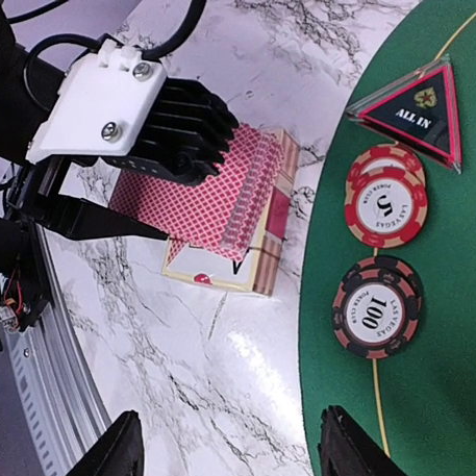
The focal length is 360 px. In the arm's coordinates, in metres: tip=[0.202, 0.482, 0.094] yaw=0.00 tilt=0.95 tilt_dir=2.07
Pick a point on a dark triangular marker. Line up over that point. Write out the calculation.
Dark triangular marker: pixel (415, 109)
Spot straight below the gripper: (324, 402)
Error right in the image: about 0.068 m
Error up in the image: about 0.137 m
Image right, in the arm's axes = (cos(yaw), sin(yaw)) = (cos(0.00), sin(0.00)) = (1.000, 0.000)
Image up, in the arm's axes = (-sin(yaw), cos(yaw)) = (0.000, 1.000)
Move = error right * image right + error up * image up = 0.068 * (1.000, 0.000) + 0.137 * (0.000, 1.000) = (0.068, 0.137) m
Goal = tip + move = (0.202, 0.482) + (0.068, 0.137) = (0.270, 0.619) m
Distance to move = sqrt(0.068^2 + 0.137^2) = 0.153 m
Lined up before the move (within 0.02 m)? 0.153 >= 0.02, so no
